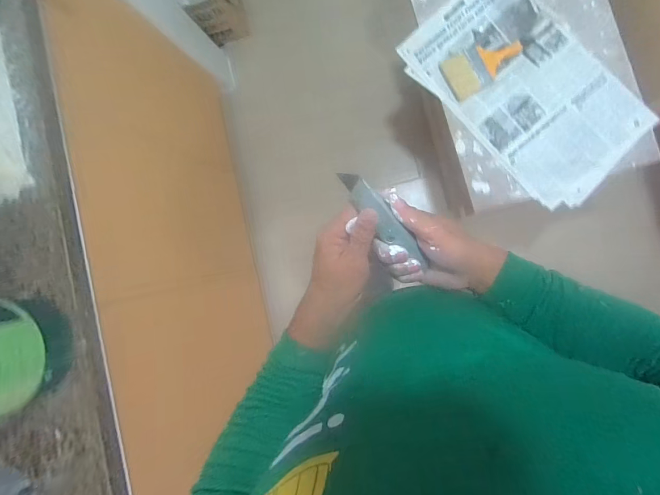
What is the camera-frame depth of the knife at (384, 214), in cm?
39.9
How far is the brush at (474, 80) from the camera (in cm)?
87.3
